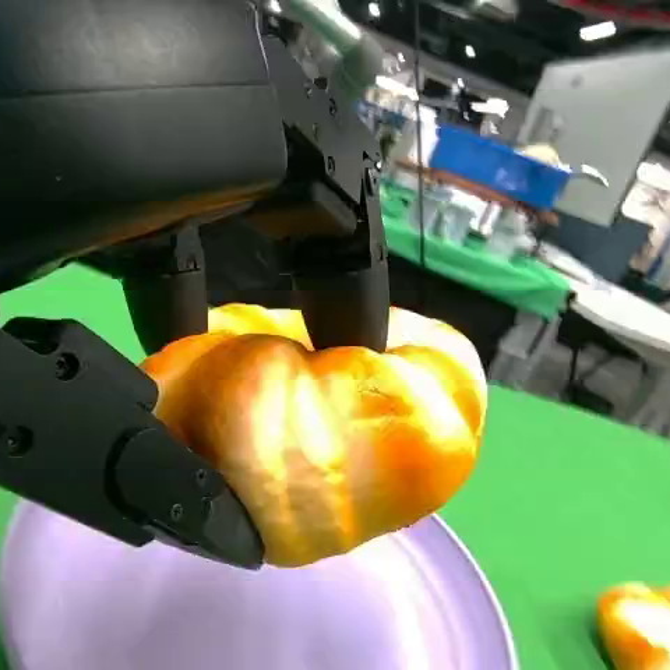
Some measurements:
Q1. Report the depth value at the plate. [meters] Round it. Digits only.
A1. 0.21

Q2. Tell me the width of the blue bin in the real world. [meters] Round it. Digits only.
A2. 0.08

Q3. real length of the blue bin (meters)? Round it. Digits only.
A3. 0.23

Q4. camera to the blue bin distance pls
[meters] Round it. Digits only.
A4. 0.94

